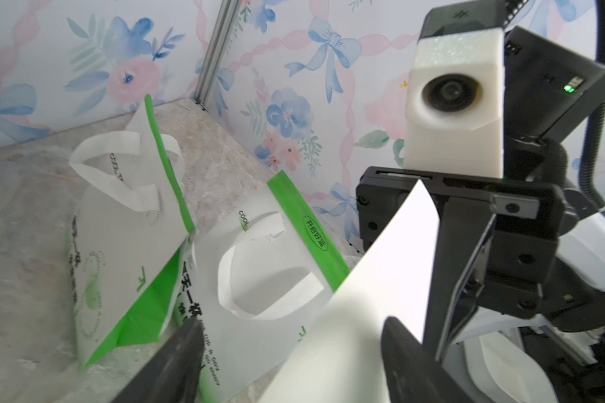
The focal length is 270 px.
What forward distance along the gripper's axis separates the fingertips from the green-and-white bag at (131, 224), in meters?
Approx. 0.183 meters.

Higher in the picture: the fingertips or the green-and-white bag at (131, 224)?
The green-and-white bag at (131, 224).

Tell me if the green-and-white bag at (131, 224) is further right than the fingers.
No

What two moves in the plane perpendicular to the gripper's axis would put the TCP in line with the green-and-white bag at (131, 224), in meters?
Left by 0.180 meters / down by 0.094 meters.

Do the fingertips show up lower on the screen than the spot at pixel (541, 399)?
No.

